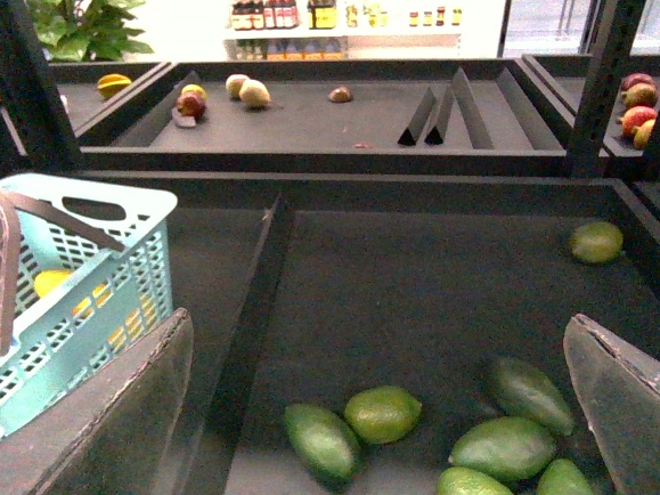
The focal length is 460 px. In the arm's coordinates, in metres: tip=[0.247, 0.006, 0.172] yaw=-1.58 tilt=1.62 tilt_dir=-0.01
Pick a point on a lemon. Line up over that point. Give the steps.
Lemon: at (382, 414)
Where the gripper would land: below the picture
Offset right in the picture ≈ 0.025 m
Offset up in the picture ≈ 0.260 m
Picture right, in the arm's axes = (cos(yaw), sin(yaw)) = (cos(-1.58), sin(-1.58)) = (-0.009, -1.000)
Picture up, in the arm's axes = (-sin(yaw), cos(yaw)) = (1.000, -0.009)
Move = offset right * picture right + offset up * picture up = 0.025 * (-0.009, -1.000) + 0.260 * (1.000, -0.009) = (0.260, -0.027) m
Target = tip + move = (0.247, 0.006) + (0.260, -0.027) = (0.507, -0.021) m
Distance to move = sqrt(0.260^2 + (-0.027)^2) = 0.261 m
Lined up before moving (within 0.02 m)? 0.261 >= 0.02, so no
